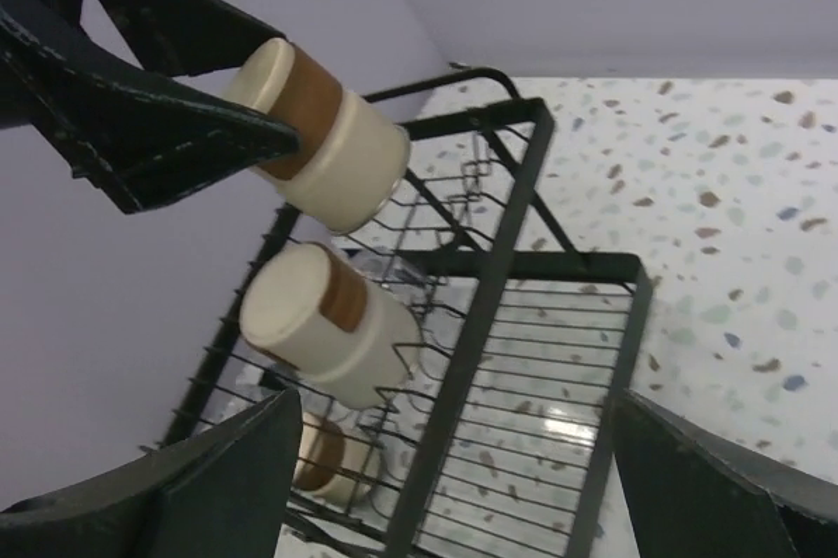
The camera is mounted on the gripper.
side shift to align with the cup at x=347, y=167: 5.8 centimeters to the left
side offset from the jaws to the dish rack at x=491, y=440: 3.1 centimeters to the right
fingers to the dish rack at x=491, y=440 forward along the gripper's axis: 17.7 centimeters
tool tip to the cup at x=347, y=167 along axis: 17.0 centimeters
